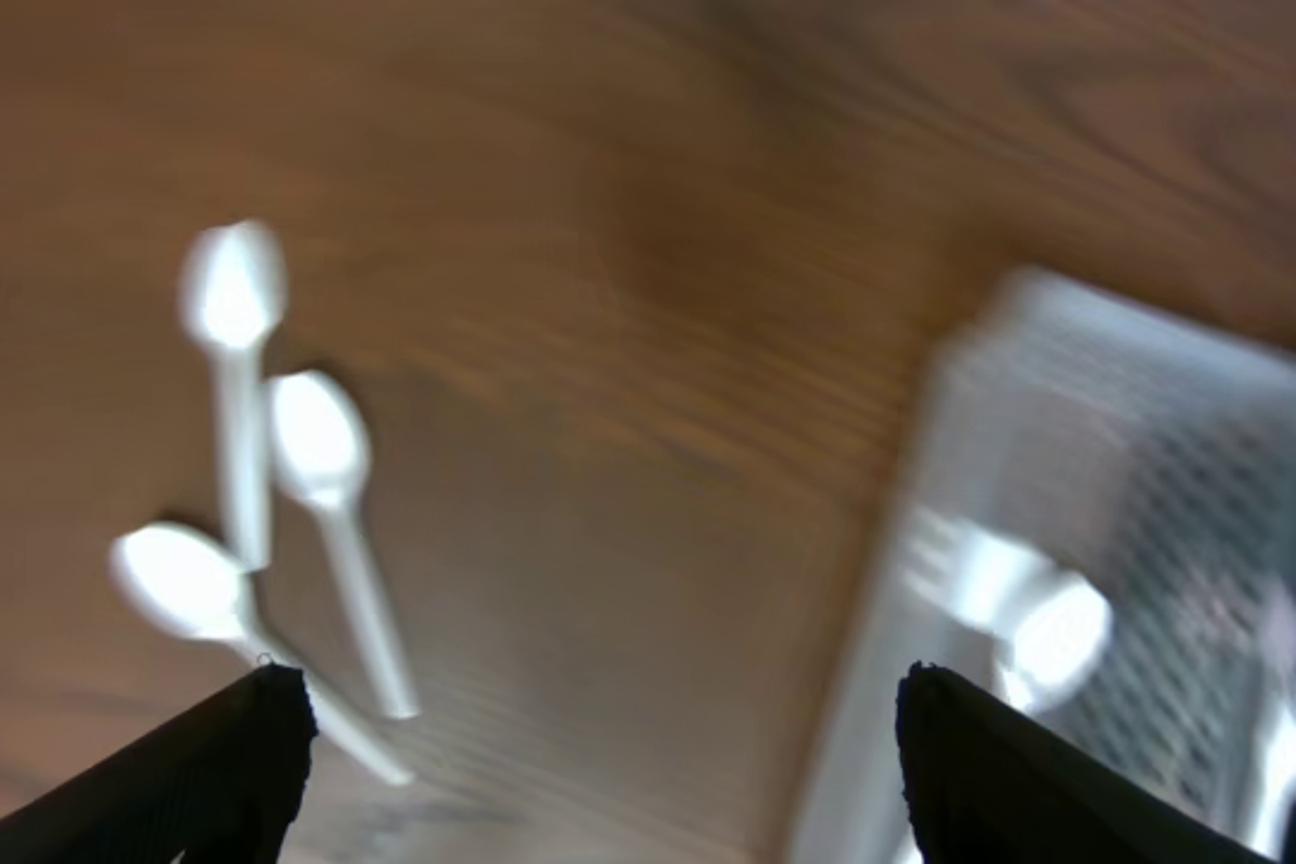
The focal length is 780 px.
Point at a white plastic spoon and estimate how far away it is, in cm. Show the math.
Pixel: (236, 274)
Endpoints: (221, 508), (237, 225)
Size in pixels = sqrt((237 - 221)^2 + (508 - 225)^2) = 283 px
Real size ≈ 13.8 cm
Depth = focal length * real size / size in pixels = 780 * 13.8 / 283 = 38.0 cm
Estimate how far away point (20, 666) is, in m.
0.359
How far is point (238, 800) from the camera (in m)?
0.080
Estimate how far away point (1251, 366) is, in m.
0.393
